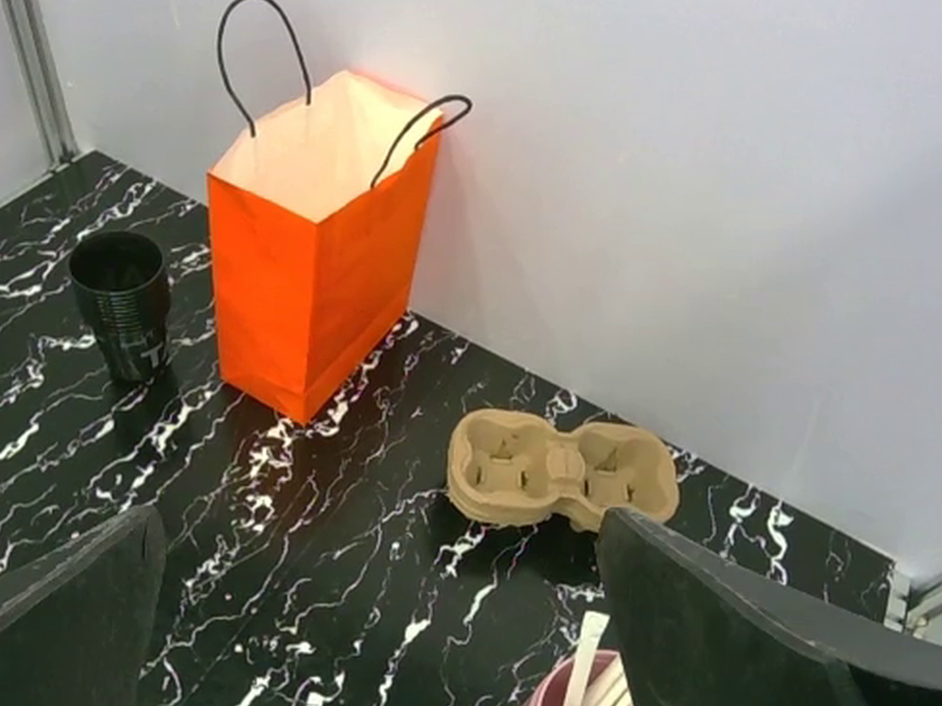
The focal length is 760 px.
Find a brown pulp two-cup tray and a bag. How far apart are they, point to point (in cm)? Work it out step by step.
Brown pulp two-cup tray: pixel (520, 471), depth ≈ 75.6 cm
Bag: pixel (317, 193), depth ≈ 60.9 cm
Offset across the image ≈ 30.0 cm
Depth offset = 75.6 − 60.9 = 14.7 cm
Total distance = √(offset across the image² + depth offset²) = √(30.0² + 14.7²) = 33.4 cm
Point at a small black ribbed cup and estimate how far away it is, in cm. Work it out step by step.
Pixel: (116, 269)
Edge pixels: (110, 231), (140, 381)
Apparent span = √((140 − 110)² + (381 − 231)²) = 153 px
True span ≈ 15.5 cm
Depth = focal length × true span ÷ apparent span = 760 × 15.5 ÷ 153 = 77.0 cm
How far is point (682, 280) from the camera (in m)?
0.697
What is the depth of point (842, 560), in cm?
77.3
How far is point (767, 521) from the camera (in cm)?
79.0
